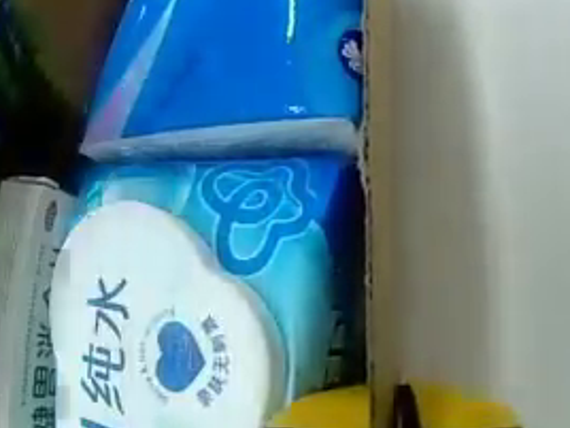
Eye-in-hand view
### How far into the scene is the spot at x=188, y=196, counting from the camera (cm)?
12.2 centimetres

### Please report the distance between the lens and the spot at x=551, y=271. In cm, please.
12.9 centimetres

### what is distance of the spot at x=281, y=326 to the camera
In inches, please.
3.9 inches

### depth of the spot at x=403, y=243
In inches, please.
5.9 inches

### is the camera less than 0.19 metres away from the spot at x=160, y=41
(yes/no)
yes

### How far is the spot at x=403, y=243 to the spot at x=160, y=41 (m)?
0.106 metres

